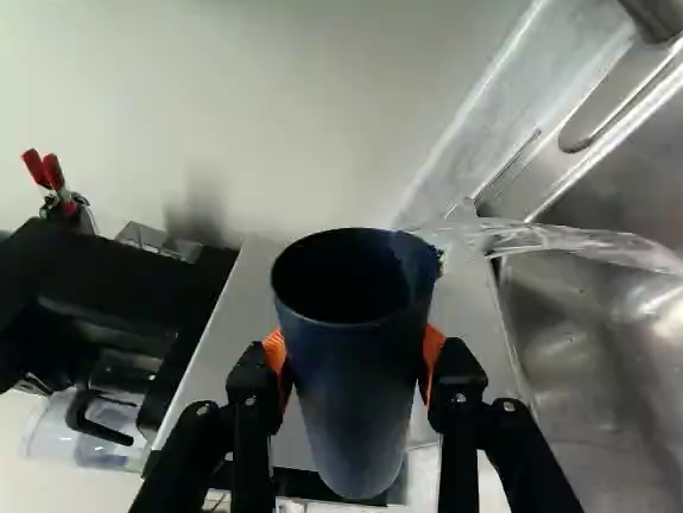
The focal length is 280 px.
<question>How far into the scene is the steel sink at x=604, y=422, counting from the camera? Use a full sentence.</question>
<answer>The estimated depth of the steel sink at x=604, y=422 from the camera is 25.8 centimetres.</answer>
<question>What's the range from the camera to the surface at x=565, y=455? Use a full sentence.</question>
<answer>From where the picture was taken, the surface at x=565, y=455 is about 26.1 centimetres away.</answer>
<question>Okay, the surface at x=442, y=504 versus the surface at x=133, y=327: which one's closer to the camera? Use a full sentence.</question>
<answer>Comparing the surface at x=442, y=504 with the surface at x=133, y=327, the nearer to the camera is the surface at x=442, y=504.</answer>
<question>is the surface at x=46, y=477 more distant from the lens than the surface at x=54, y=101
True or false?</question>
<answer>True.</answer>
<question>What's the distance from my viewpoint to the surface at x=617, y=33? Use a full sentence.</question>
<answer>Judging by eye, the surface at x=617, y=33 is 29.7 centimetres from the camera.</answer>
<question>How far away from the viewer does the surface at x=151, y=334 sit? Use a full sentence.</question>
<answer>The surface at x=151, y=334 appears at a camera distance of 40.3 centimetres.</answer>
